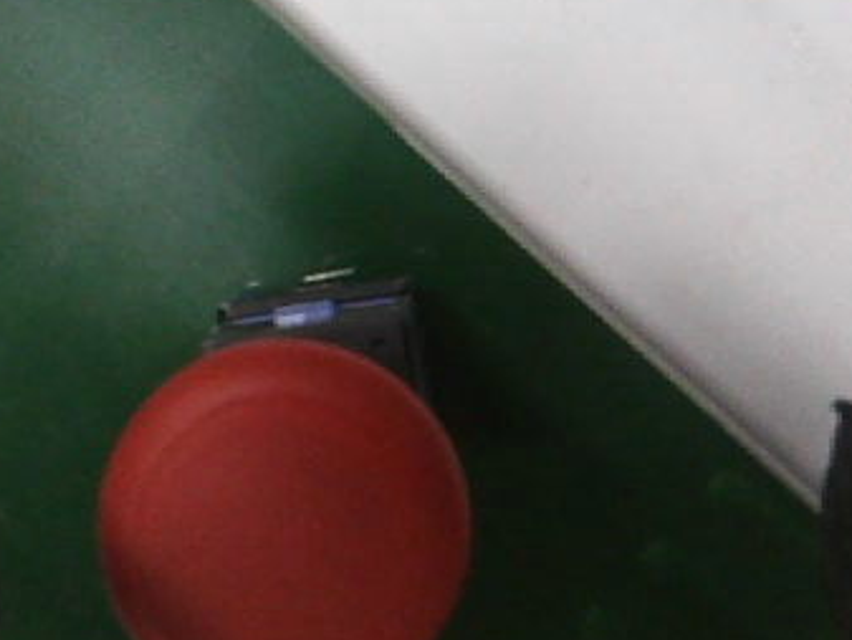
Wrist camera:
Seen from the wrist camera, the red button located at <284, 494> is offset from the fingertips by 0.014m to the left.
